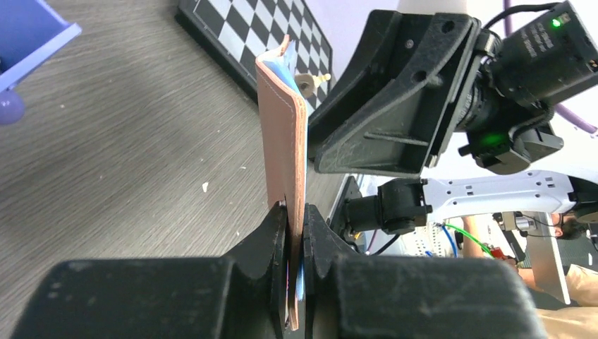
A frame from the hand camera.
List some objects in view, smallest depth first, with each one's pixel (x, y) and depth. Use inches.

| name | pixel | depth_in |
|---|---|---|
| blue plastic container | [31, 32] | 6.0 |
| black and white chessboard | [234, 32] | 14.2 |

